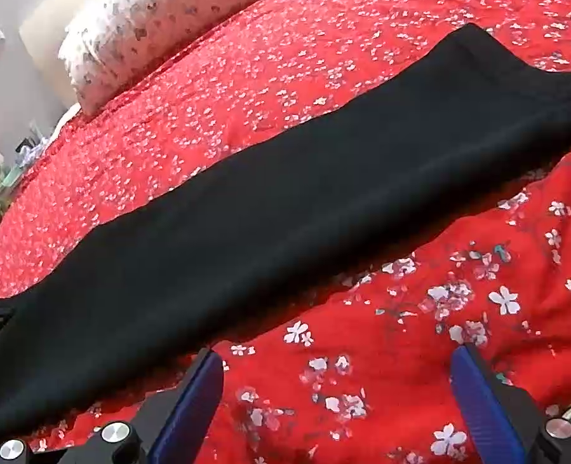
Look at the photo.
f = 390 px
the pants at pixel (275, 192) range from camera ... 230 millimetres
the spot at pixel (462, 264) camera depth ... 129 millimetres
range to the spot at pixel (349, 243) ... 159 millimetres
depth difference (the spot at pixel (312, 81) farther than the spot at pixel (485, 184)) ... 221 millimetres
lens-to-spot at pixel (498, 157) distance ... 142 millimetres
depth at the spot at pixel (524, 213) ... 126 millimetres
